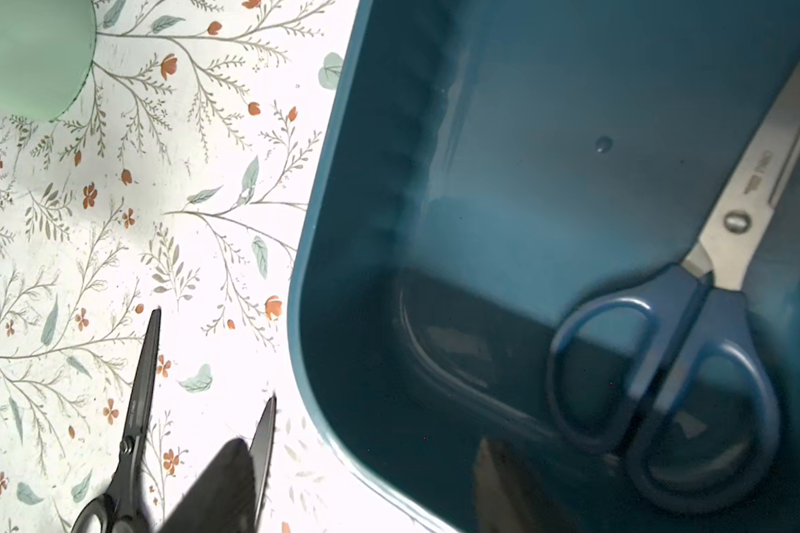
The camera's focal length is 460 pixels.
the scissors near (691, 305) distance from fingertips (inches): 5.1
